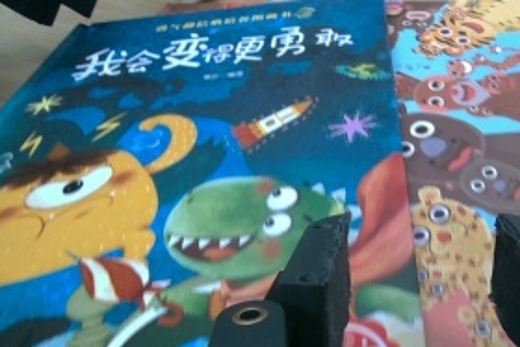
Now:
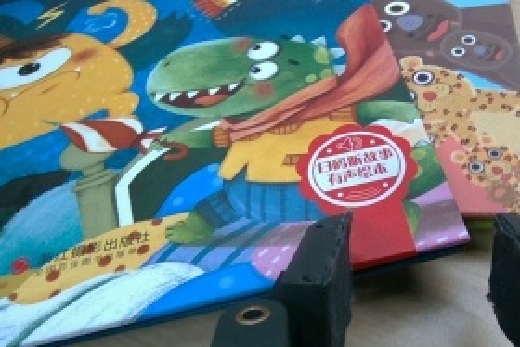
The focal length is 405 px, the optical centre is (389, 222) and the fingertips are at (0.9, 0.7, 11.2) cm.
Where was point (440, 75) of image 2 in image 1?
[457, 212]
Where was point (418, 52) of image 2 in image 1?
[438, 183]
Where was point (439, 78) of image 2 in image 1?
[455, 217]
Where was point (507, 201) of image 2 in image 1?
out of view
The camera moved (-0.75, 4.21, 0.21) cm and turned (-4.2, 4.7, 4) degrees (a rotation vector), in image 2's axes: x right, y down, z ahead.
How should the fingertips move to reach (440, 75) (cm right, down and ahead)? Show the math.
In image 1: (457, 212)
Lens distortion: small
With the camera's turn undone = (457, 212) rotated by (4.2, -4.7, -4) degrees = (422, 179)
Shift in y = 179 - 75 = 104 px
Pixels from centre = 179 - 222 = -43 px
Depth = (focal length · move down - pixels from centre · move ahead) / shift = (405 · 4.21 - (-43) · 0.21) / 104 = (1705.05 - (-9.03)) / 104 = 1714.08 / 104 = 16.5 cm
Right of the camera = (x - centre x) · depth / focal length = (440 - 389) · 16.5 / 405 = 2.1 cm
Down from the camera = (y - centre y) · depth / focal length = (75 - 222) · 16.5 / 405 = -6.0 cm
Offset = (right, down, depth) - fingertips = (2.1, -6.0, 16.5) - (0.9, 0.7, 11.2) = (1.2, -6.7, 5.3) cm
Between the fingers? no
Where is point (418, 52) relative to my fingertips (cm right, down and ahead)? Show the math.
In image 1: (438, 183)
Lens distortion: small
With the camera's turn undone = (438, 183) rotated by (4.2, -4.7, -4) degrees = (401, 151)
Shift in y = 151 - 52 = 99 px
Pixels from centre = 151 - 222 = -71 px
Depth = (focal length · move down - pixels from centre · move ahead) / shift = (405 · 4.21 - (-71) · 0.21) / 99 = (1705.05 - (-14.91)) / 99 = 1719.96 / 99 = 17.4 cm
Right of the camera = (x - centre x) · depth / focal length = (418 - 389) · 17.4 / 405 = 1.2 cm
Down from the camera = (y - centre y) · depth / focal length = (52 - 222) · 17.4 / 405 = -7.3 cm
Offset = (right, down, depth) - fingertips = (1.2, -7.3, 17.4) - (0.9, 0.7, 11.2) = (0.3, -8.0, 6.2) cm
Between the fingers? no
